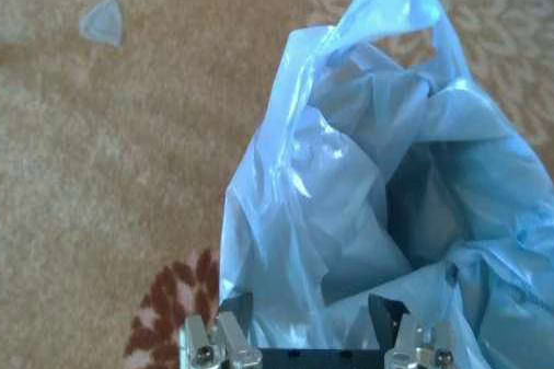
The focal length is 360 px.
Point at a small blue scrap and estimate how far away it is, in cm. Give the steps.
Location: (102, 22)
Endpoints: (79, 20), (123, 20)
Apparent size = 123 - 79 = 44 px
Actual size ≈ 5.9 cm
Distance from the camera = focal length · actual size / apparent size = 360 · 5.9 / 44 = 48.3 cm
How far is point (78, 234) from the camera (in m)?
0.439
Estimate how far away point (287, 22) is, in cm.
52.4
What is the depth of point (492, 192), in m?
0.256
